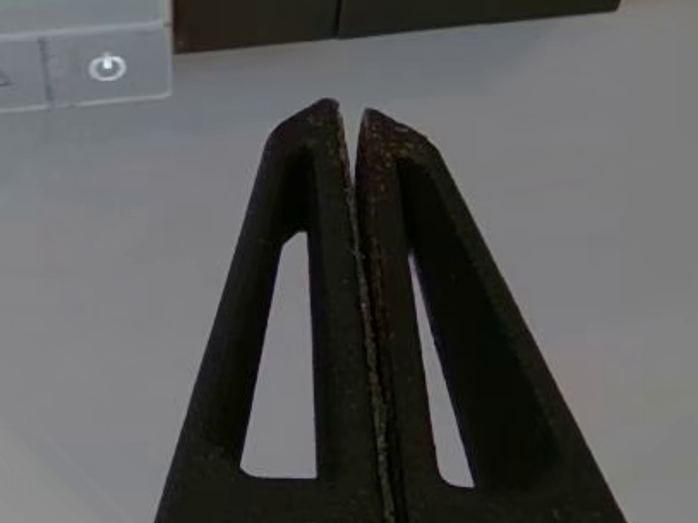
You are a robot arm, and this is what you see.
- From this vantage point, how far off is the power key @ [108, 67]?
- around 7.1 in
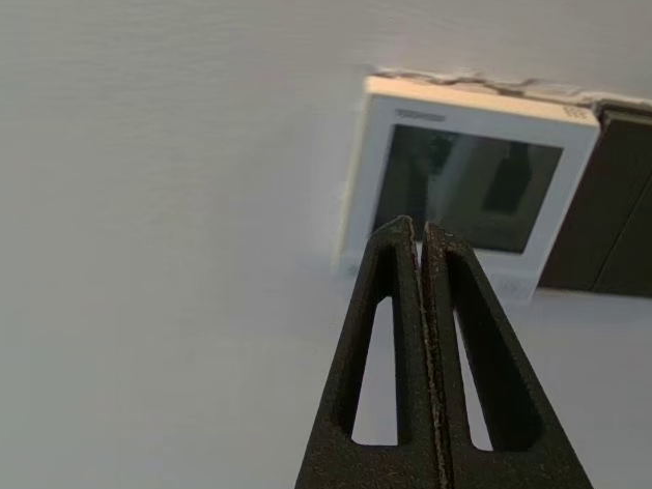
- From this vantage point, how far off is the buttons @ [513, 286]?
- around 9.9 in
